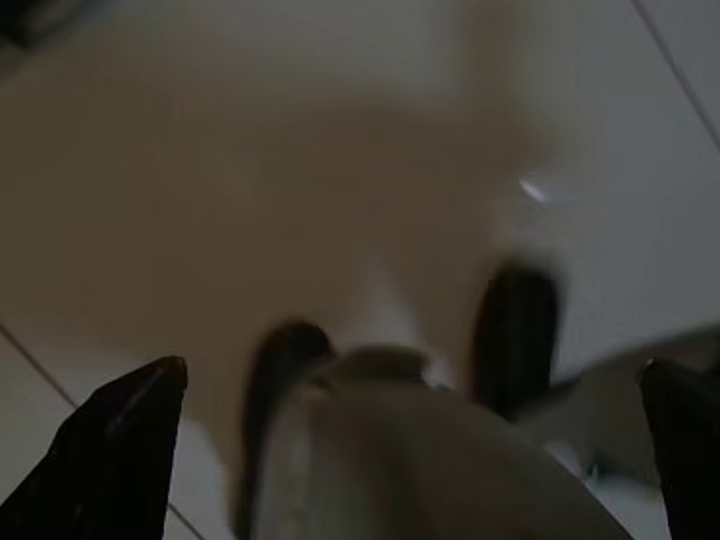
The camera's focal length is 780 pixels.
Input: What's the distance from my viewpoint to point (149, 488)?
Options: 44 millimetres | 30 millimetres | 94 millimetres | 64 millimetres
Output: 94 millimetres
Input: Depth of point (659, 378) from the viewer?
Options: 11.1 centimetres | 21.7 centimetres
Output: 11.1 centimetres
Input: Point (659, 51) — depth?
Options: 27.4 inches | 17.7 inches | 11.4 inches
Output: 27.4 inches
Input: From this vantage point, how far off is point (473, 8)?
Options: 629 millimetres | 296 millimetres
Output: 629 millimetres
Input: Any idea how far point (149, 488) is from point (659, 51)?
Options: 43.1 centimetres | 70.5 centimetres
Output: 70.5 centimetres
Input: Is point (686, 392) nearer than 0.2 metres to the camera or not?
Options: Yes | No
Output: Yes
